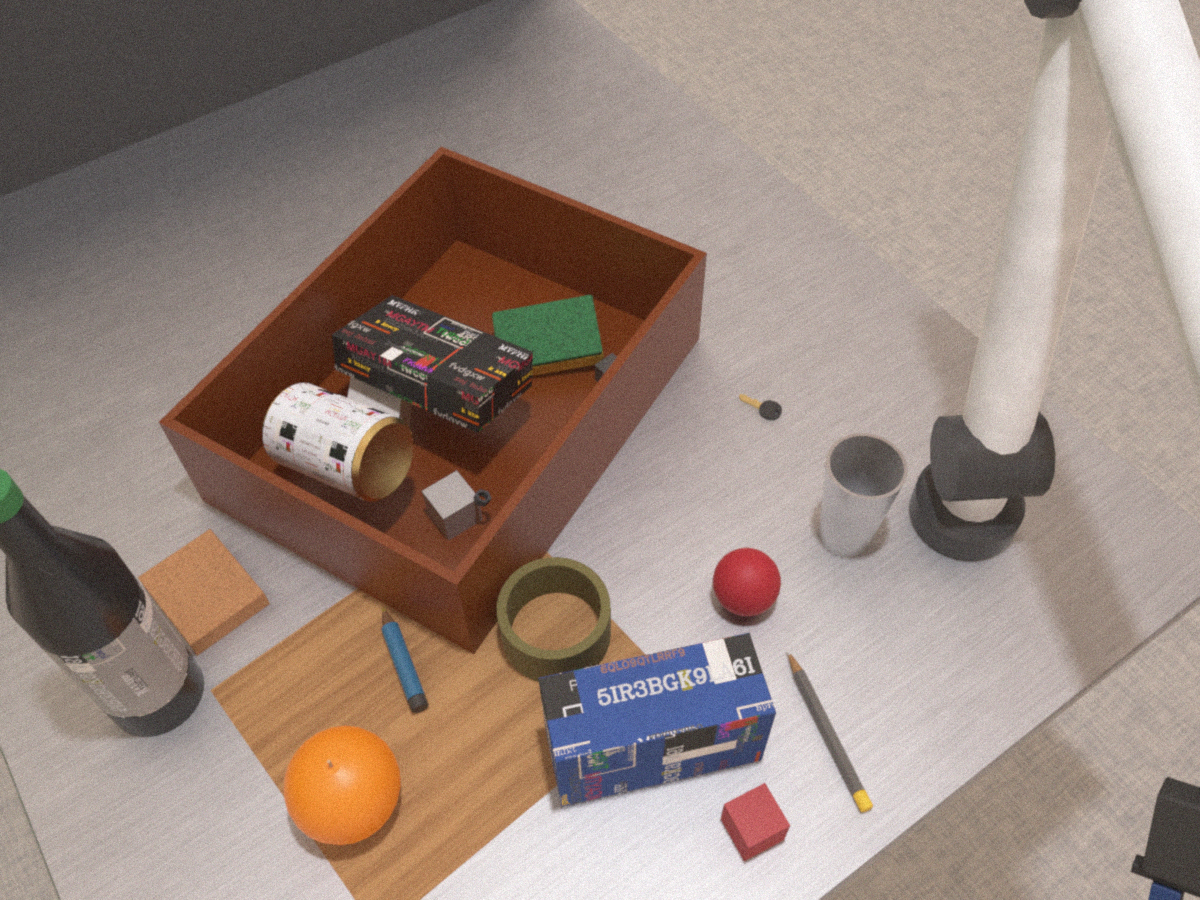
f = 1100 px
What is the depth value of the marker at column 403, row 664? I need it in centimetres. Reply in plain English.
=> The distance from the camera to the marker at column 403, row 664 is 89.5 centimetres.
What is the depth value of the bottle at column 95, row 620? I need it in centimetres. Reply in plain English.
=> The distance from the camera to the bottle at column 95, row 620 is 73.6 centimetres.
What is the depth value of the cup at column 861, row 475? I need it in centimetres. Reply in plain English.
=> The distance from the camera to the cup at column 861, row 475 is 94.5 centimetres.
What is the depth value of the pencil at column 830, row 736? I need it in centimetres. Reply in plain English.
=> The distance from the camera to the pencil at column 830, row 736 is 86.1 centimetres.
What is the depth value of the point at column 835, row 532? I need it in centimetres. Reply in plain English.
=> The distance from the camera to the point at column 835, row 532 is 93.7 centimetres.
